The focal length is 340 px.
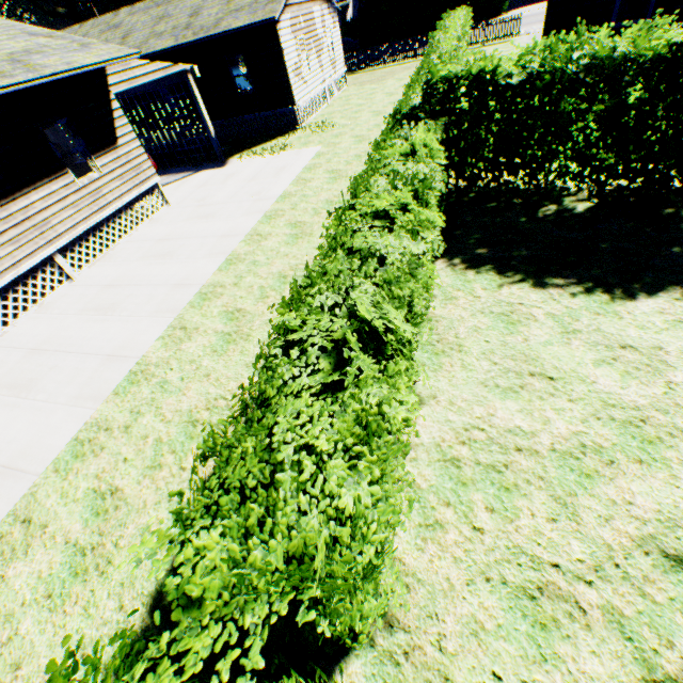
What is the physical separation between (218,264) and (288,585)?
28.9 ft

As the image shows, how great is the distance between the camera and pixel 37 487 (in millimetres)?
5266

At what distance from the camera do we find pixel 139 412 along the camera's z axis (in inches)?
235

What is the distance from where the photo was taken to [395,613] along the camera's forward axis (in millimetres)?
3346

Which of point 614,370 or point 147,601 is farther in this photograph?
point 614,370

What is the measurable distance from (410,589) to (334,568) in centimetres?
213

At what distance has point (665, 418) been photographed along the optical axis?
4.12m

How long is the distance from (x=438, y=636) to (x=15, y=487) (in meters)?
6.40

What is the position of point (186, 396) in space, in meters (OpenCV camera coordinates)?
(-2.73, 0.97, 6.00)

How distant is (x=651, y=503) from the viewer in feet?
11.7

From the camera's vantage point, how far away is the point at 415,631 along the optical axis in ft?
10.6

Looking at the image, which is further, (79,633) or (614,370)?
(614,370)

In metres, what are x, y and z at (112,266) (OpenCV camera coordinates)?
(-7.12, -2.34, 10.62)

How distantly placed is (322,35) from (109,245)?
18.6 meters

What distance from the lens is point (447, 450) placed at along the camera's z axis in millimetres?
4379

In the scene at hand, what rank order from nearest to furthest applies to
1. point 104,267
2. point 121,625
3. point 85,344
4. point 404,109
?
point 121,625
point 85,344
point 404,109
point 104,267

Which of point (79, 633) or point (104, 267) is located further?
point (104, 267)

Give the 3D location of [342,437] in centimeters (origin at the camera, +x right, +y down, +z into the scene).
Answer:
(0, 65, 231)

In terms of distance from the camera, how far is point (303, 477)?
2111 millimetres

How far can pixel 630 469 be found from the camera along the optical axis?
12.5 feet

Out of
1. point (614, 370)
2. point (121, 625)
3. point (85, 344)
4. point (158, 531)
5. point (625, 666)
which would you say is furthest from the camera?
point (85, 344)

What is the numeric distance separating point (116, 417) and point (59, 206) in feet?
25.5

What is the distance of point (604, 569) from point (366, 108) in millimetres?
21762
